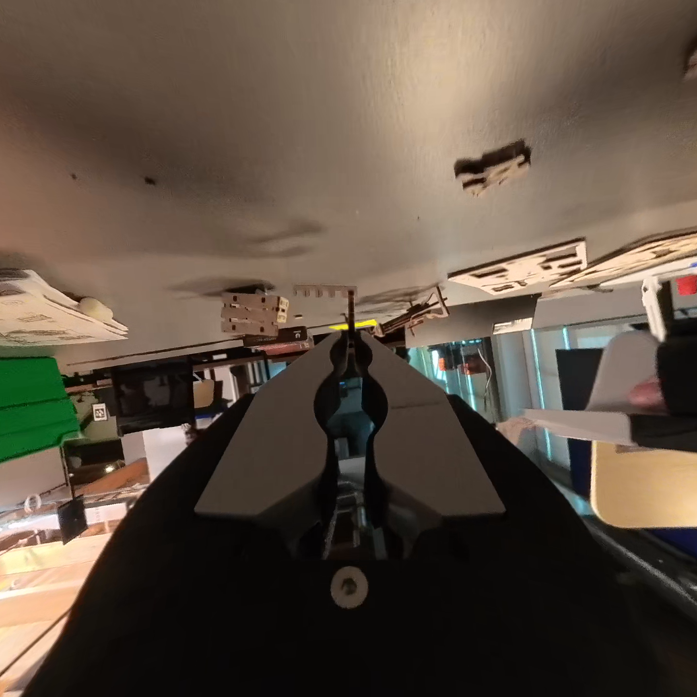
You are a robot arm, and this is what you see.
Query: What's the distance from my viewpoint to the spot at pixel 666,586?
Result: About 233.3cm from the camera.
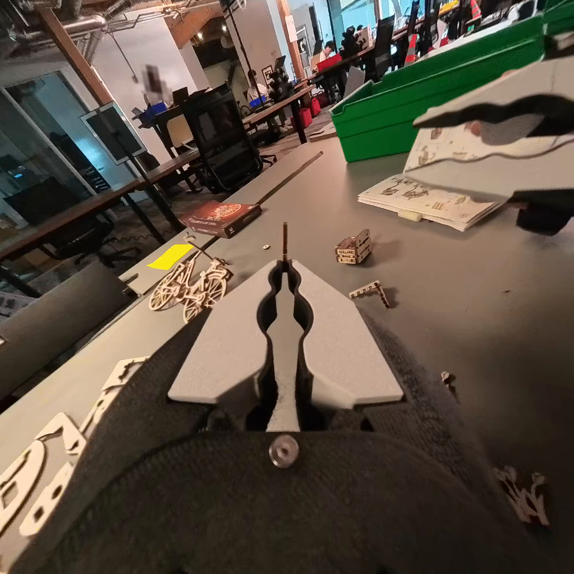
Query: What's the distance from my viewpoint to the spot at pixel 505,291?
Result: About 18.2cm from the camera.
